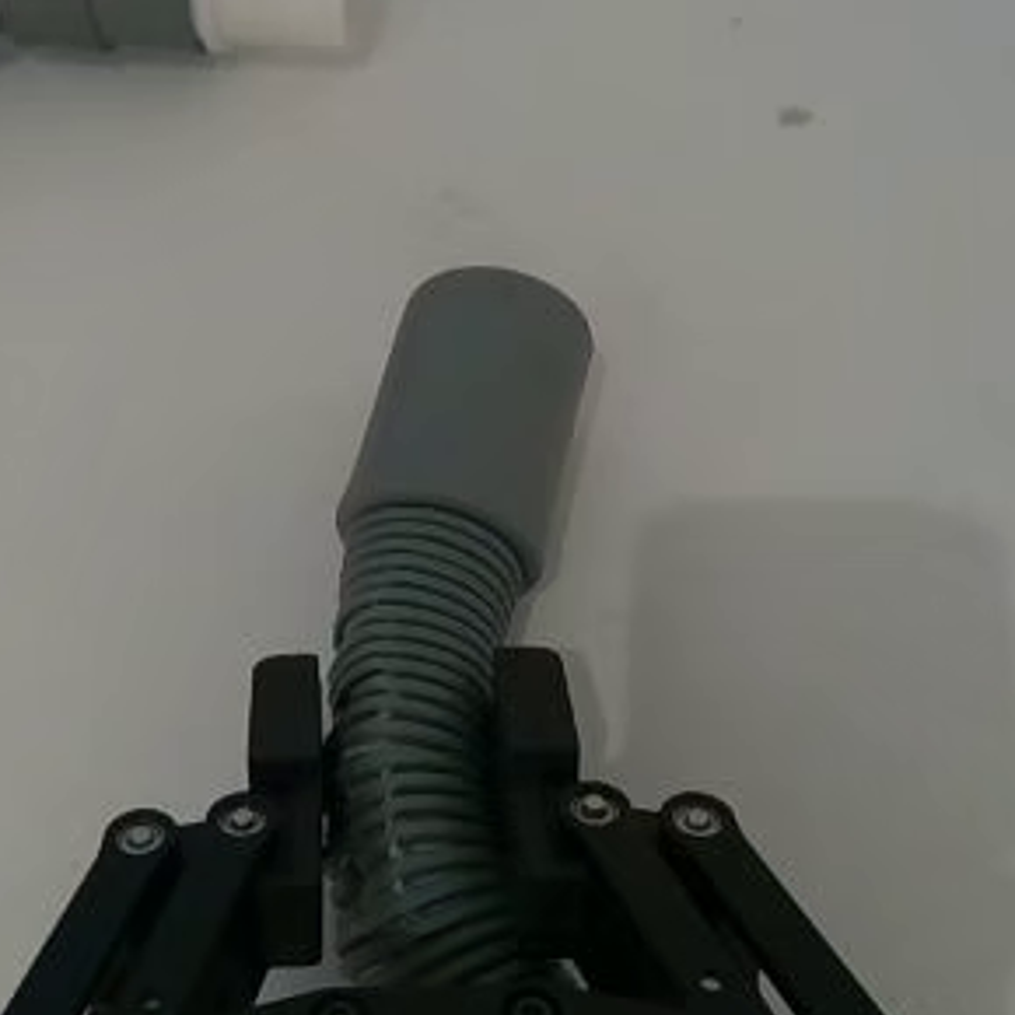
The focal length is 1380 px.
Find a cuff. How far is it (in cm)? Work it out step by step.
Position in the image: (477, 404)
Edges: (380, 388), (572, 442)
Size in the image = √((572 − 380)² + (442 − 388)²) = 199 px
True size ≈ 2.6 cm
Depth = focal length × true size ÷ size in the image = 1380 × 2.6 ÷ 199 = 18.0 cm
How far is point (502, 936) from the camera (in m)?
0.151
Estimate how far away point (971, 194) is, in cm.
20.3
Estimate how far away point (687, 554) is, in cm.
18.1
